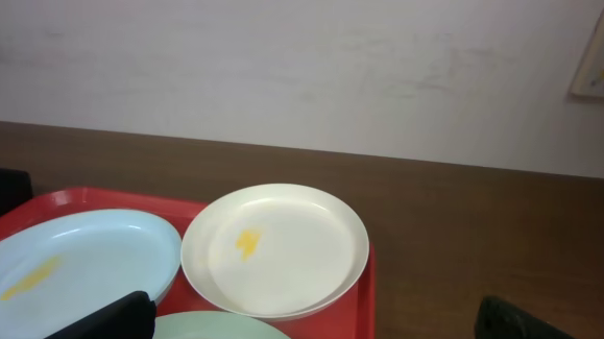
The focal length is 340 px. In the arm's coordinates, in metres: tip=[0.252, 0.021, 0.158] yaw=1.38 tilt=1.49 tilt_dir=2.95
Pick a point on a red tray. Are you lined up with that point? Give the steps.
Red tray: pixel (333, 334)
Spot straight below the gripper: below the image
Offset right in the image ~ 0.024 m
Offset up in the image ~ 0.120 m
Image right, in the arm's axes = (cos(yaw), sin(yaw)) = (cos(1.38), sin(1.38)) = (0.190, 0.982)
Image up, in the arm's axes = (-sin(yaw), cos(yaw)) = (-0.982, 0.190)
Move = offset right * image right + offset up * image up = 0.024 * (0.190, 0.982) + 0.120 * (-0.982, 0.190) = (-0.113, 0.046) m
New position = tip + move = (0.252, 0.021) + (-0.113, 0.046) = (0.139, 0.067) m
Distance to move = sqrt((-0.113)**2 + 0.046**2) = 0.122 m
Lined up (within 0.02 m)? 0.122 >= 0.02, so no
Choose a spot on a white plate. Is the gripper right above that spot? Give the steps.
White plate: pixel (275, 245)
Spot straight below the gripper: below the image
Offset right in the image ~ -0.034 m
Offset up in the image ~ 0.219 m
Image right, in the arm's axes = (cos(yaw), sin(yaw)) = (cos(1.38), sin(1.38)) = (0.190, 0.982)
Image up, in the arm's axes = (-sin(yaw), cos(yaw)) = (-0.982, 0.190)
Move = offset right * image right + offset up * image up = -0.034 * (0.190, 0.982) + 0.219 * (-0.982, 0.190) = (-0.222, 0.008) m
New position = tip + move = (0.252, 0.021) + (-0.222, 0.008) = (0.030, 0.029) m
Distance to move = sqrt((-0.222)**2 + 0.008**2) = 0.222 m
Lined up (within 0.02 m)? 0.222 >= 0.02, so no
